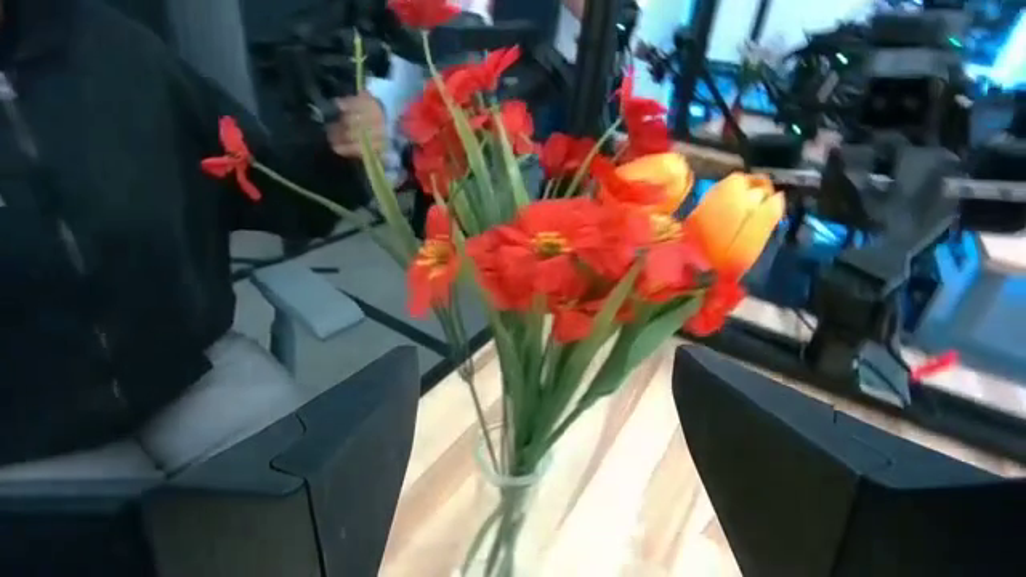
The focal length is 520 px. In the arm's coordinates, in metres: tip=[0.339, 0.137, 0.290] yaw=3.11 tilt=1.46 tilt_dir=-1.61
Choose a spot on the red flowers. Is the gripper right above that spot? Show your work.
Red flowers: at (529, 255)
Where the gripper would land: below the image
Error right in the image ≈ -0.002 m
Error up in the image ≈ 0.095 m
Image right, in the arm's axes = (cos(yaw), sin(yaw)) = (cos(3.11), sin(3.11)) = (-1.000, 0.032)
Image up, in the arm's axes = (-sin(yaw), cos(yaw)) = (-0.032, -1.000)
Move = error right × image right + error up × image up = -0.002 × (-1.000, 0.032) + 0.095 × (-0.032, -1.000) = (-0.001, -0.095) m
New position = tip + move = (0.339, 0.137) + (-0.001, -0.095) = (0.338, 0.042) m
Distance to move = √((-0.001)² + (-0.095)²) = 0.095 m
Lined up (within 0.02 m)? 0.095 ≥ 0.02, so no
